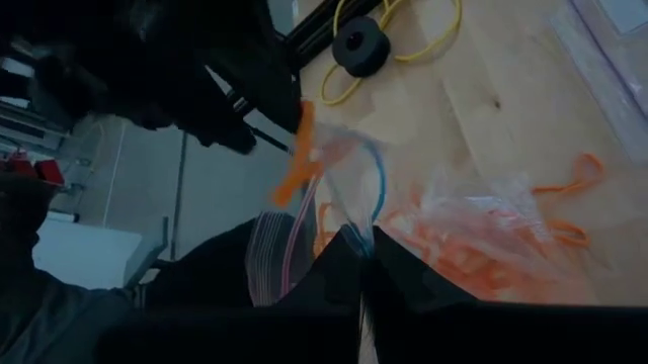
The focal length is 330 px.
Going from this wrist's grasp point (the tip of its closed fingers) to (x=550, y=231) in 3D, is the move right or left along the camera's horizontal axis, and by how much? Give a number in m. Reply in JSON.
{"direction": "right", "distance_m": 0.165}

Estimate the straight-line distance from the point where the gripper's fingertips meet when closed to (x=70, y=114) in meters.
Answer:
0.160

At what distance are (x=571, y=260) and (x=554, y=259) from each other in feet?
0.034

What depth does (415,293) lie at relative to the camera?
0.197 feet

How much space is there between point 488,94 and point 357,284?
1.025 feet

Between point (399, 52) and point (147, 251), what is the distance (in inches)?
28.59

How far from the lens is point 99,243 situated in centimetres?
238.6

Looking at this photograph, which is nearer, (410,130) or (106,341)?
(106,341)

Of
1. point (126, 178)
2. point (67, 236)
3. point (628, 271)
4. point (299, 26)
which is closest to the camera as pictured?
point (628, 271)

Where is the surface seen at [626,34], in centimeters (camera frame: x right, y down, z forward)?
(23.7, -11.6, 25.5)

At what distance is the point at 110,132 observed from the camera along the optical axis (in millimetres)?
4043

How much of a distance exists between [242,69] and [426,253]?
9.53 inches

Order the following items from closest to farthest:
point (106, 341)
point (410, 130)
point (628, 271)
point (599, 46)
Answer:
point (106, 341), point (628, 271), point (599, 46), point (410, 130)

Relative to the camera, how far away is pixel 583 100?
262 mm

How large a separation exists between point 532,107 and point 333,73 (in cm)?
27.9

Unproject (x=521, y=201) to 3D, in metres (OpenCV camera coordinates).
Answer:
(0.164, 0.016, 0.271)

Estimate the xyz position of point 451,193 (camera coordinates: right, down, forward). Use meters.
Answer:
(0.122, 0.010, 0.315)

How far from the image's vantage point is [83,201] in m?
3.864

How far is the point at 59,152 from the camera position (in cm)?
393.7

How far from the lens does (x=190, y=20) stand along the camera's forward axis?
111 millimetres

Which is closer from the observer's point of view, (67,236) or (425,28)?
(425,28)

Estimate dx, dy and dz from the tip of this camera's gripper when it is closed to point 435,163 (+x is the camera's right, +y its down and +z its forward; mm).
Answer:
(103, -39, 226)

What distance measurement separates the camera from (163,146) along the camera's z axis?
9.943 feet

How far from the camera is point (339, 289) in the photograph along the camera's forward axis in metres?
0.062

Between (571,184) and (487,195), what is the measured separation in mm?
62

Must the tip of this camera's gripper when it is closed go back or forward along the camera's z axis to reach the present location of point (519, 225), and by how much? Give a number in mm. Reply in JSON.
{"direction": "forward", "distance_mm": 155}

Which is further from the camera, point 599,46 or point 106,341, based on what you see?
point 599,46
